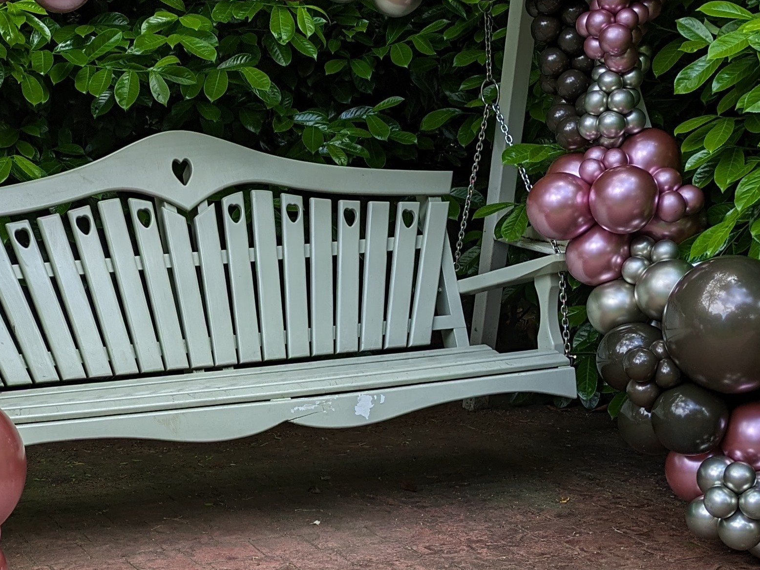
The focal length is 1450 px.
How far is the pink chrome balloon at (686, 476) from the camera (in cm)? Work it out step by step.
Opposite edges: (687, 454), (687, 501)
Physical size ~ 13.6 cm
Size in pixels = 501 - 454 = 47 px
Depth = focal length * physical size / size in pixels = 1450 * 13.6 / 47 = 419.6 cm
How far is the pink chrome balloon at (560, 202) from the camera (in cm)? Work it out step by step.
Opposite edges: (525, 208), (590, 208)
Physical size ~ 19.8 cm
Size in pixels = 590 - 525 = 65 px
Depth = focal length * physical size / size in pixels = 1450 * 19.8 / 65 = 441.7 cm
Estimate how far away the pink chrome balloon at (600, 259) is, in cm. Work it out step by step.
Opposite edges: (565, 254), (628, 254)
Physical size ~ 19.3 cm
Size in pixels = 628 - 565 = 63 px
Depth = focal length * physical size / size in pixels = 1450 * 19.3 / 63 = 444.2 cm
